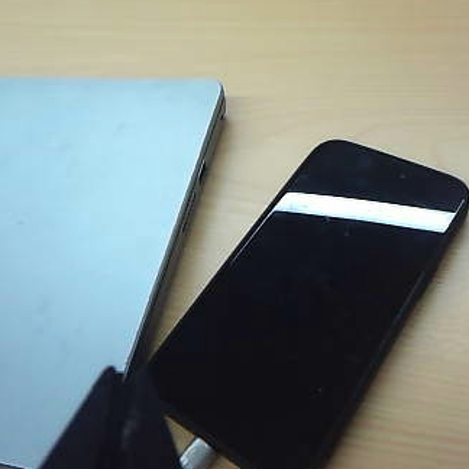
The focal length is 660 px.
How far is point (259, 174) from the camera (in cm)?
35.7
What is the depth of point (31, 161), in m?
0.371
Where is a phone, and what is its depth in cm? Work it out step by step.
Pixel: (267, 366)
Opposite edges: (230, 257), (388, 347)
Size in the image = sqrt((388 - 230)**2 + (347 - 257)**2) = 182 px
Physical size ~ 7.9 cm
Distance = focal length * physical size / size in the image = 660 * 7.9 / 182 = 28.6 cm
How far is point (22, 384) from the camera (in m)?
0.272
